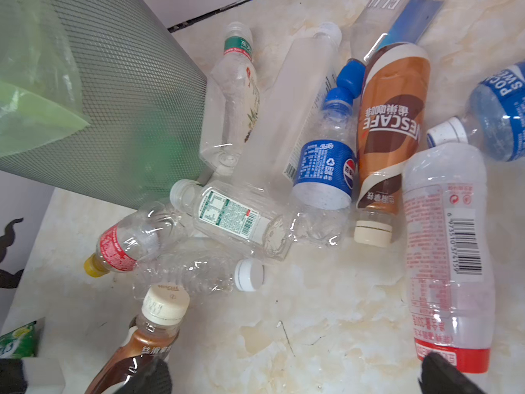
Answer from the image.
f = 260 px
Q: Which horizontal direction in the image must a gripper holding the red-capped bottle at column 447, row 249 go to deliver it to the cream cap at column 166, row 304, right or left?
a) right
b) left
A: b
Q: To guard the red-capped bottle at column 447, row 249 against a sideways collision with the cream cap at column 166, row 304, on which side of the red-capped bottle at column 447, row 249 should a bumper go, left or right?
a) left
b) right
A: a
